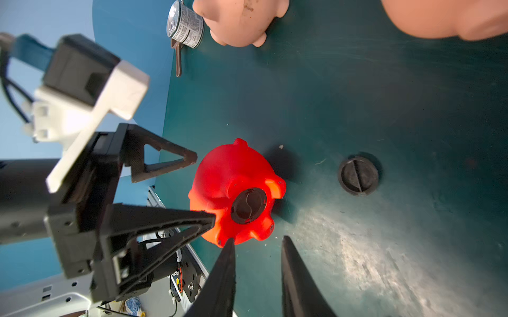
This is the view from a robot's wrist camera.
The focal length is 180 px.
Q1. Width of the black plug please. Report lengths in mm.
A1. 43 mm.

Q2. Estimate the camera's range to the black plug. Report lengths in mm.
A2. 190 mm.

